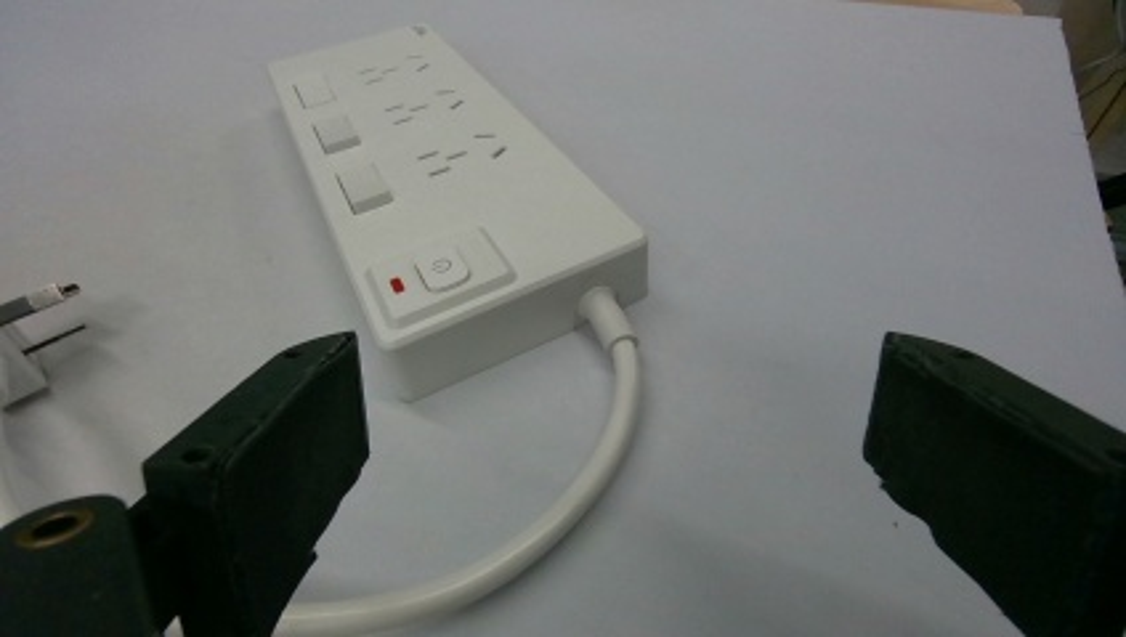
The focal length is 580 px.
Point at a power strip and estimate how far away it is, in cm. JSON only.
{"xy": [482, 232], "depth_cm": 17.9}
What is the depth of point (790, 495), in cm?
14.3
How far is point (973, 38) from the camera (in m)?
0.303
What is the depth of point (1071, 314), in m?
0.176
